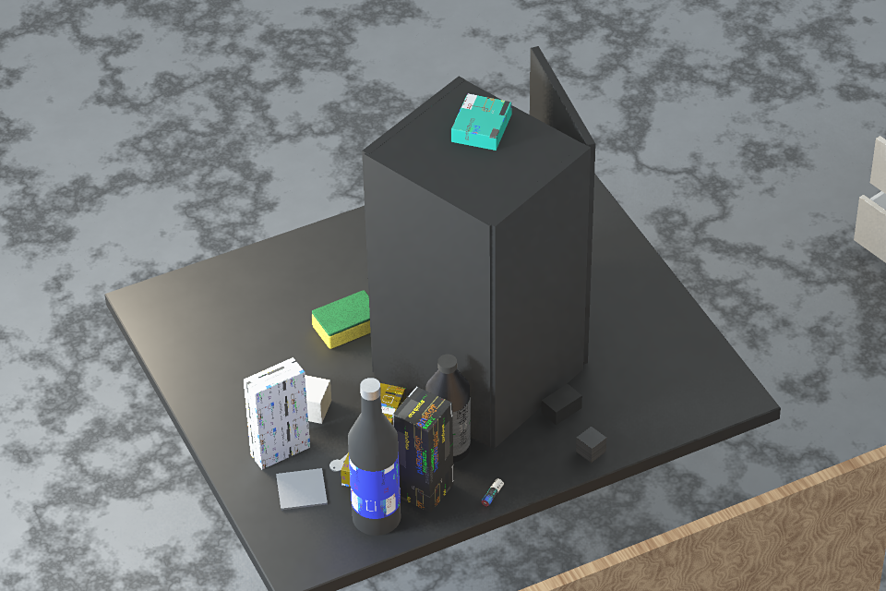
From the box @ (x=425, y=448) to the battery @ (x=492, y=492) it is 0.17 meters.
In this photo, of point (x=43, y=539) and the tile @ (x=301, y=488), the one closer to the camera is the tile @ (x=301, y=488).
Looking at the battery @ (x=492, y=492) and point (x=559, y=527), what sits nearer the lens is the battery @ (x=492, y=492).
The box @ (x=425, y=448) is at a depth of 4.07 meters.
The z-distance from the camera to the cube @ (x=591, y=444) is 4.23 meters.
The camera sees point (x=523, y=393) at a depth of 4.26 meters.
